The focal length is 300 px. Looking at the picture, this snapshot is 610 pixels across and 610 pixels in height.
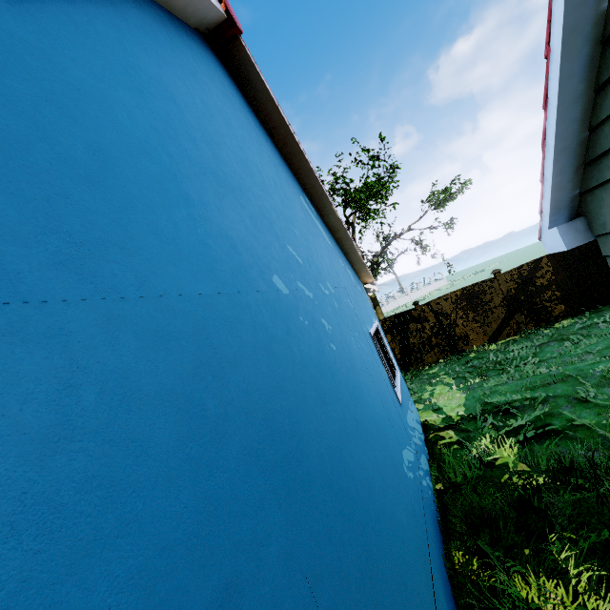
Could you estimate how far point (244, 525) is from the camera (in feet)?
3.46

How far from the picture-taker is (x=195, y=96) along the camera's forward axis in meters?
2.28

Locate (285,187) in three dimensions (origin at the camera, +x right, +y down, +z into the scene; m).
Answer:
(-0.25, -1.52, 3.94)

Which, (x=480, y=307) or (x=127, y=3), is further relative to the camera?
(x=480, y=307)

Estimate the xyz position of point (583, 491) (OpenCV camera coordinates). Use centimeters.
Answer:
(355, 237, 388)

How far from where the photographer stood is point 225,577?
0.91m

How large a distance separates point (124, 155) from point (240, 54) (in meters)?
3.25

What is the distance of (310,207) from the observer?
514 centimetres

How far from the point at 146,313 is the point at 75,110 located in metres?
0.80

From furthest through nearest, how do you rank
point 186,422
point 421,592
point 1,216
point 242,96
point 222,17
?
point 242,96 > point 222,17 > point 421,592 > point 186,422 > point 1,216

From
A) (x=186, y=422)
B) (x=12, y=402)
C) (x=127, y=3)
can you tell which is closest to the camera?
(x=12, y=402)

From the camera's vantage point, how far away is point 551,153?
123 inches

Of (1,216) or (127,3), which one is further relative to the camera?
(127,3)

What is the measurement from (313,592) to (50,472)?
3.84ft

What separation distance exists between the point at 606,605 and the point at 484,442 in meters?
3.37

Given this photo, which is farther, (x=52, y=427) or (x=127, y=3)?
(x=127, y=3)

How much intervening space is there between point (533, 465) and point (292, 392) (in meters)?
5.37

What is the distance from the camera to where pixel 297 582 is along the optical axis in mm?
1184

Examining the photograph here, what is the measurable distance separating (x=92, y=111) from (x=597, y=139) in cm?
408

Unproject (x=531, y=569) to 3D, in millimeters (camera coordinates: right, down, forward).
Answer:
(2557, 2988, 3445)

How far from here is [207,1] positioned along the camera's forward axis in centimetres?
271

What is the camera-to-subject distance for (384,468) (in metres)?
2.93

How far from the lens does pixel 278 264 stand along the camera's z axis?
2480 mm
